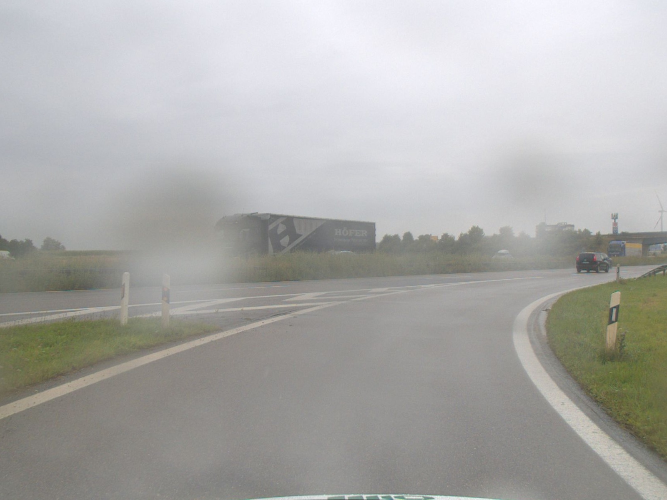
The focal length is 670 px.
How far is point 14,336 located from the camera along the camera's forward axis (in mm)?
10475

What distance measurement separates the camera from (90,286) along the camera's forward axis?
84.6 ft

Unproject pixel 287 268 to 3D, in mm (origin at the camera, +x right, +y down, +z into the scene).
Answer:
(-2413, 902, 35400)

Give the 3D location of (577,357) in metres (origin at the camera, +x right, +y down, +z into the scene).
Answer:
(3.52, 1.49, 9.67)

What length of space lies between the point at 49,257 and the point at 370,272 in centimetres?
2030

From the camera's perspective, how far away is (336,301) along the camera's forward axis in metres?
19.8

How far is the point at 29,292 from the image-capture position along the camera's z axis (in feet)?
77.7

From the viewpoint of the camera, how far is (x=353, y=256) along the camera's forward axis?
4160 centimetres

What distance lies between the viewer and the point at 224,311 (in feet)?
52.6

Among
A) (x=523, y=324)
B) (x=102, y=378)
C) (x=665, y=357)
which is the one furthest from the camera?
(x=523, y=324)

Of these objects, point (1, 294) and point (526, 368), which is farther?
point (1, 294)

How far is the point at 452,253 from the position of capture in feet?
178

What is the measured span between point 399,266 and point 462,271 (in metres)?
9.20

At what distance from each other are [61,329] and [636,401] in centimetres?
883

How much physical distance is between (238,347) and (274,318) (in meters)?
4.30

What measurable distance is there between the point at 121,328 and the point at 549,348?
716cm

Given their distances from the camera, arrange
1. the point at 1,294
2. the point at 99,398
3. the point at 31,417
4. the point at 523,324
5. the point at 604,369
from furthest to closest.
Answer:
the point at 1,294, the point at 523,324, the point at 604,369, the point at 99,398, the point at 31,417

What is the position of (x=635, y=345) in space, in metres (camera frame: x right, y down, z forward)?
(4.81, 1.45, 10.66)

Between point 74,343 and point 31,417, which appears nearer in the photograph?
point 31,417

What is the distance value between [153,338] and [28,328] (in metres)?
2.38

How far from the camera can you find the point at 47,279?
79.8 ft

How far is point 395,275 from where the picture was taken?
143 ft
